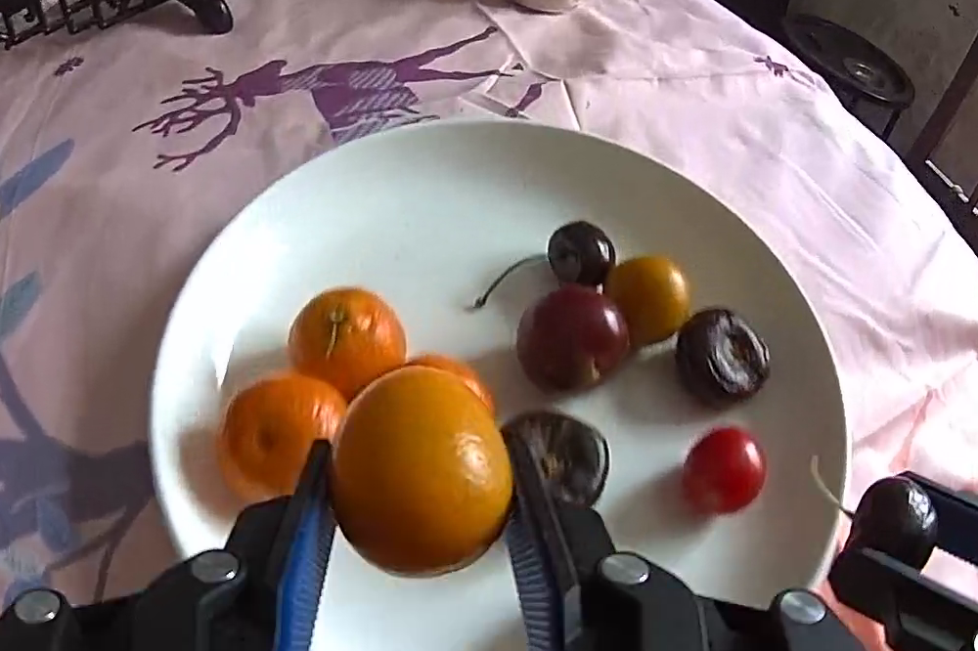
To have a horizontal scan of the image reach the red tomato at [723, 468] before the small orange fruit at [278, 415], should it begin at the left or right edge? Right
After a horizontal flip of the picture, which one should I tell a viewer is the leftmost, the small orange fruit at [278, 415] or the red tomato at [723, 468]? The red tomato
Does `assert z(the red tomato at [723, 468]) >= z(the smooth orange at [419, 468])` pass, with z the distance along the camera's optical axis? Yes
